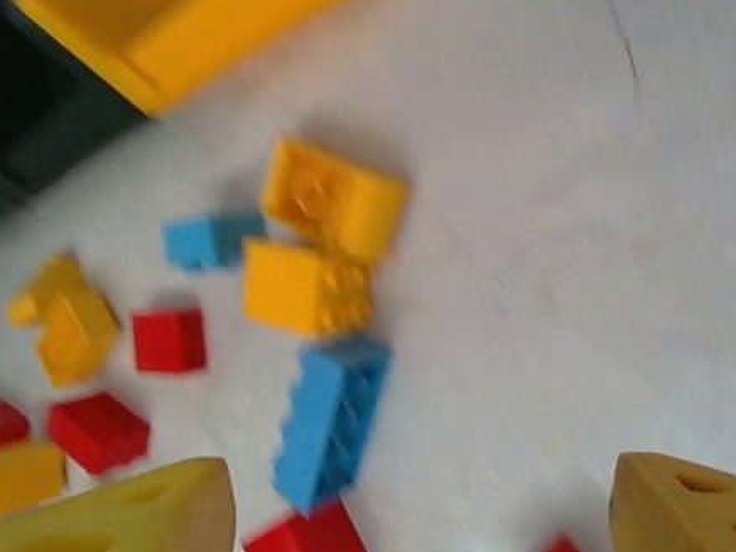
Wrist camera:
Moving the center of a region of interest from the small red studded plastic brick at (x=97, y=429) over to the yellow-orange lego at (x=306, y=291), is the horizontal move to the left or right?
right
From the camera's viewpoint, on which side of the small red studded plastic brick at (x=97, y=429) is the yellow-orange lego at (x=306, y=291) not located: left or right?
left
